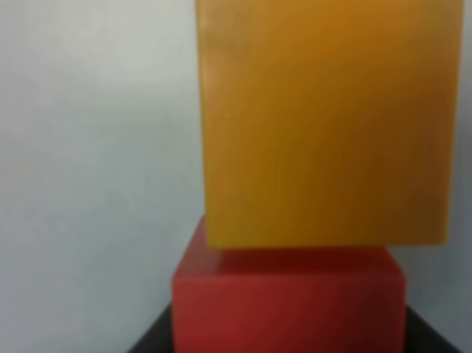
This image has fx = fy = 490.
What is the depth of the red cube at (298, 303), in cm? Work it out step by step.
Physical span ≈ 4.2 cm
Opposite edges: (172, 303), (404, 303)
Span in pixels = 404 - 172 = 232 px
Distance from the camera = focal length · physical span / span in pixels = 490 · 4.2 / 232 = 8.9 cm
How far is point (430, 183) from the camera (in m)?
0.08
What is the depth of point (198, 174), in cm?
13.0
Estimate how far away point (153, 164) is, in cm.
12.9
